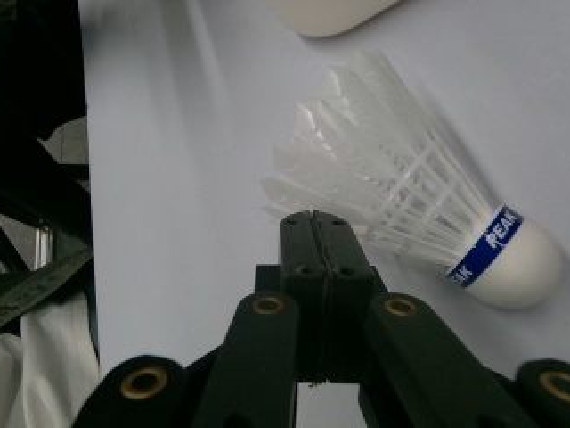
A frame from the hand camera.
The white feather shuttlecock at (419, 214) is how far from point (127, 352)? Reply in plain English. -> approx 141 mm
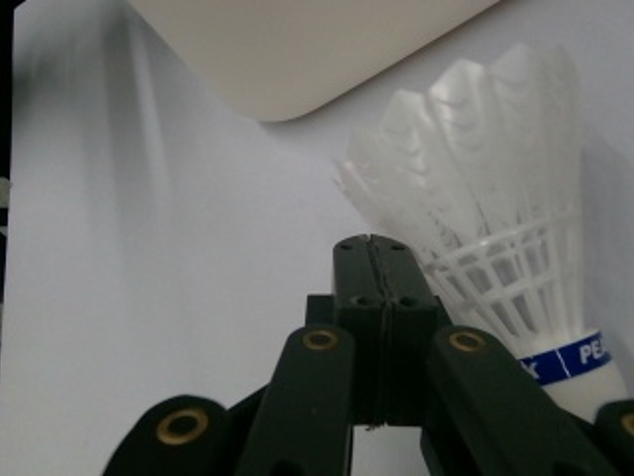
The shuttlecock at (488, 238) is how far from point (577, 229)? Reply in plain English. -> approx 21 mm
